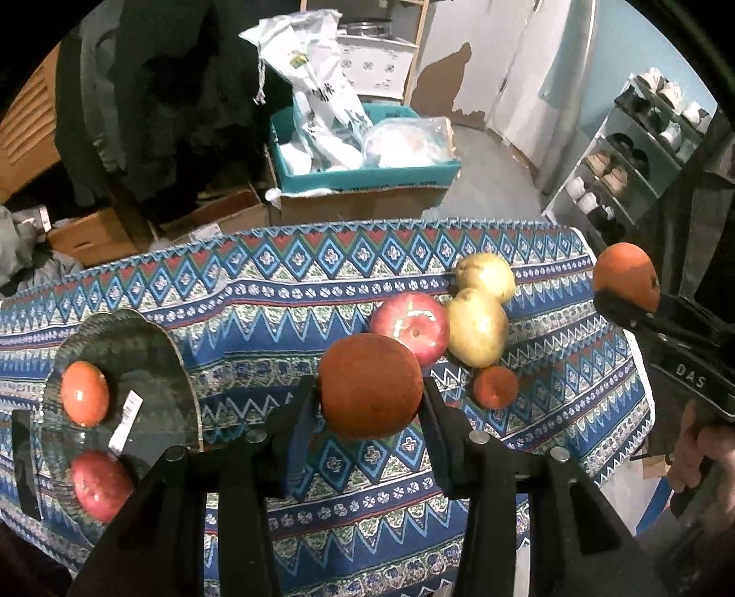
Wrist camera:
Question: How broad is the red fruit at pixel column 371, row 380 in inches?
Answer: 1.5 inches.

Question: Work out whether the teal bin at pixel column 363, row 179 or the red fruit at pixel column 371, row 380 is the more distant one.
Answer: The teal bin.

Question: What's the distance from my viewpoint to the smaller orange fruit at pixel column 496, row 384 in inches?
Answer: 9.5 inches.

